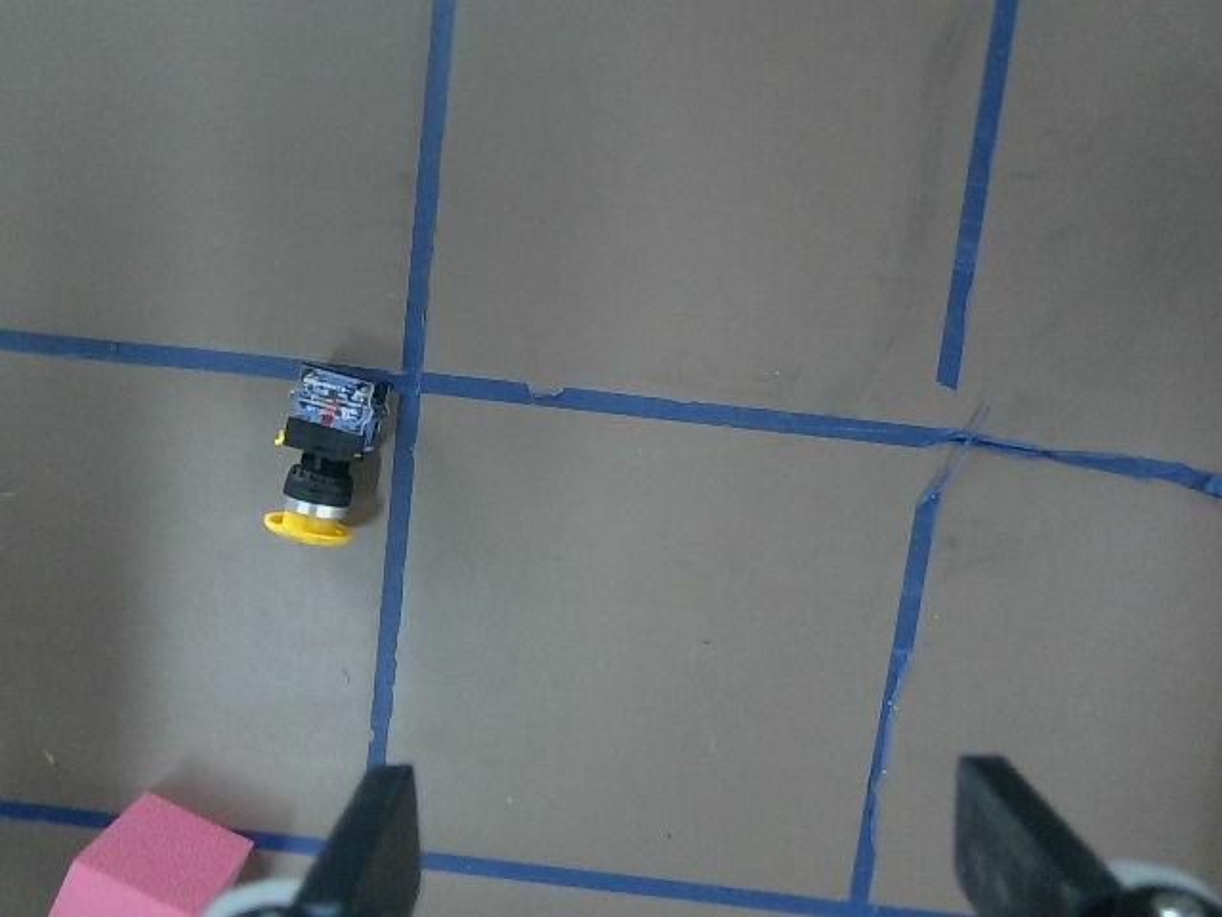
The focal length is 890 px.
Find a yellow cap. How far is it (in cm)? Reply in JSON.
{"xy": [329, 533], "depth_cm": 39.3}
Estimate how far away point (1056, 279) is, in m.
0.395
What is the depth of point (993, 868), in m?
0.131
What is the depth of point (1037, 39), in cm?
38.3
